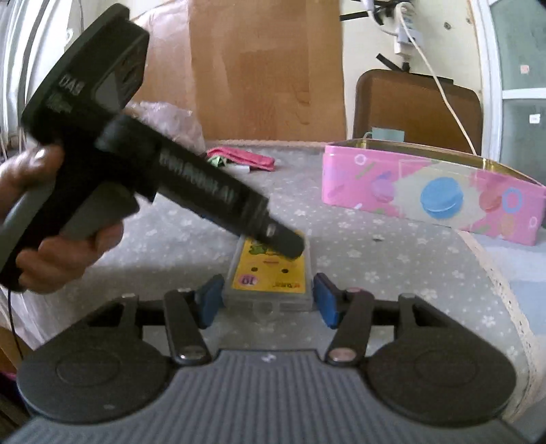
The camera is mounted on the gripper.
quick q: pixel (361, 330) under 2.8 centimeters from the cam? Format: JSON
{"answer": false}
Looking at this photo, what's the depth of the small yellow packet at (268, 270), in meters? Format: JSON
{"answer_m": 0.138}
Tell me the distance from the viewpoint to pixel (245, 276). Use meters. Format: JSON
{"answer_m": 0.134}
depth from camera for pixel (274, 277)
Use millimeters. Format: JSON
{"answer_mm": 133}
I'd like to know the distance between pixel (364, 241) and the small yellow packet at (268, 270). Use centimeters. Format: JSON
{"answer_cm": 11.2}
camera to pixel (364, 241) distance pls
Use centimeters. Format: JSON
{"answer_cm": 21.1}
